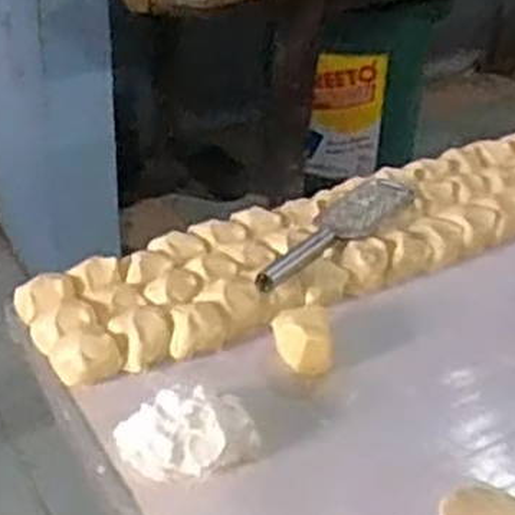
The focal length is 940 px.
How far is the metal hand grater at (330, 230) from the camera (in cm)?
86.8
